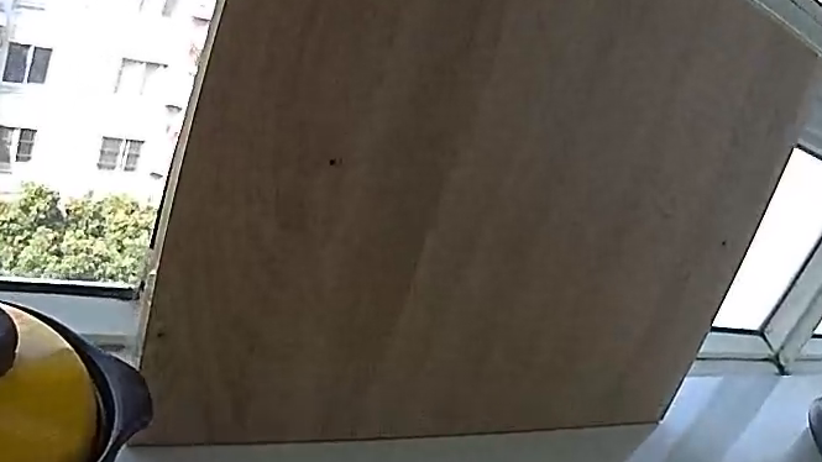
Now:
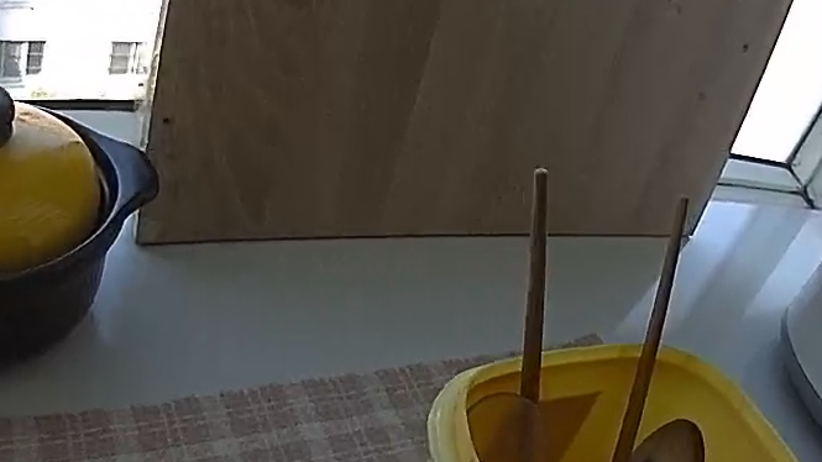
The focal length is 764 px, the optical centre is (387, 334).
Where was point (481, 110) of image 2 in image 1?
[463, 321]
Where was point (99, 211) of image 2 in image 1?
[97, 440]
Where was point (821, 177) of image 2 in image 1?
[793, 343]
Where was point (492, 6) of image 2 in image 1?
[480, 225]
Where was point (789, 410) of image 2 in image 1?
out of view
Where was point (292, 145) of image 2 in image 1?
[280, 357]
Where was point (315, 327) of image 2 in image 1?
out of view
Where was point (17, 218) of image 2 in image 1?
[21, 447]
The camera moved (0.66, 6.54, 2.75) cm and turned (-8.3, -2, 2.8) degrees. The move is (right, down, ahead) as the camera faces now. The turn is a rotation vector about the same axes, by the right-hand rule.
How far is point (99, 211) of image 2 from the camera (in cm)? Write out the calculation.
Match in image 1: (97, 440)
Lens distortion: too large to triangulate
Depth ≈ 35.7 cm
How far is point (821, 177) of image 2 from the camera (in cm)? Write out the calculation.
Match in image 1: (793, 343)
Lens distortion: too large to triangulate
Depth ≈ 99.0 cm
